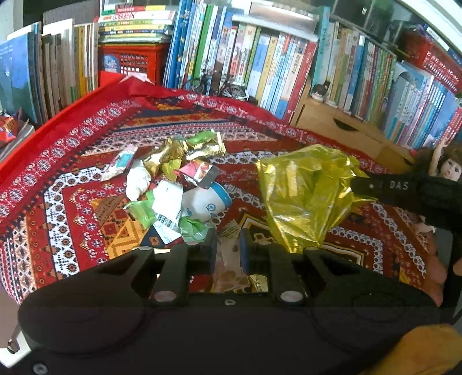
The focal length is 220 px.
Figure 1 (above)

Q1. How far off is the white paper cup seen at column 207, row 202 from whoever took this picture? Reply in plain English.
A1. Seen from the camera, the white paper cup seen at column 207, row 202 lies at a depth of 31.2 centimeters.

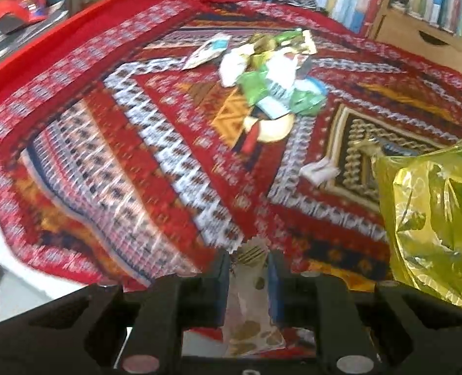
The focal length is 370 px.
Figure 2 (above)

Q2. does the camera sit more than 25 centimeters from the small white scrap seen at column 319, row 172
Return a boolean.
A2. true

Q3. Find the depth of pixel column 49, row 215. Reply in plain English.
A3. Relative to the camera, pixel column 49, row 215 sits at a depth of 39.7 centimeters.

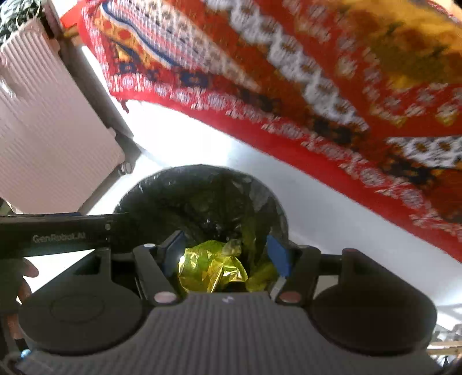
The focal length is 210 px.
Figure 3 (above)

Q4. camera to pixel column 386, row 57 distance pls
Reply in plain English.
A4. The depth at pixel column 386, row 57 is 9.4 centimeters.

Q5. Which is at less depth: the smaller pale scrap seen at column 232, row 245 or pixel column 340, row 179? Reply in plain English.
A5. Of the smaller pale scrap seen at column 232, row 245 and pixel column 340, row 179, the one in front from the camera's view is pixel column 340, row 179.

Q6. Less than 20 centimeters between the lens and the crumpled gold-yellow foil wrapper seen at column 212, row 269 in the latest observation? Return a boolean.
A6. false

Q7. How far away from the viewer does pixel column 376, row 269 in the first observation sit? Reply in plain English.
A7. Pixel column 376, row 269 in the first observation lies at roughly 29.0 centimeters from the camera.

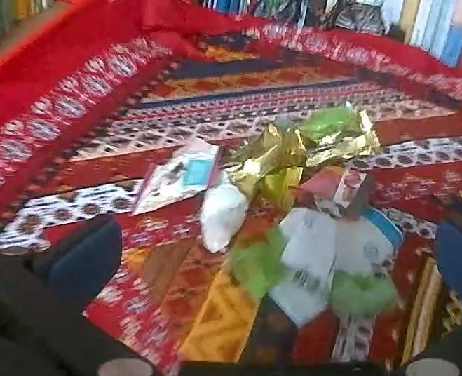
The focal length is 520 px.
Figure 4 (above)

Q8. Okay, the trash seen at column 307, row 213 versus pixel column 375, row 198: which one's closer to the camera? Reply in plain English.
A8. The trash seen at column 307, row 213 and pixel column 375, row 198 differ in depth, and the closer of them is the trash seen at column 307, row 213.

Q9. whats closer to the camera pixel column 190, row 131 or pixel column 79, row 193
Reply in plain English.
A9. From the camera's viewpoint, the closer of pixel column 190, row 131 and pixel column 79, row 193 is pixel column 79, row 193.

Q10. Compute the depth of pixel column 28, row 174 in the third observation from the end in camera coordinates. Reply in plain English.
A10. Pixel column 28, row 174 in the third observation from the end has a depth from the camera of 35.6 centimeters.

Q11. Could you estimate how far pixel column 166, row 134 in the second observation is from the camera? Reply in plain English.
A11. Pixel column 166, row 134 in the second observation appears at a camera distance of 41.4 centimeters.

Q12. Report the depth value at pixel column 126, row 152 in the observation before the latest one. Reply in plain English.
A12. Relative to the camera, pixel column 126, row 152 in the observation before the latest one sits at a depth of 88.8 centimeters.

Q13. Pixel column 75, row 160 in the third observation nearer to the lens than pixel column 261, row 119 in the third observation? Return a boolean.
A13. false

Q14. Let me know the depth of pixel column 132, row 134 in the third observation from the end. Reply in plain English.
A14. Seen from the camera, pixel column 132, row 134 in the third observation from the end lies at a depth of 40.5 centimeters.

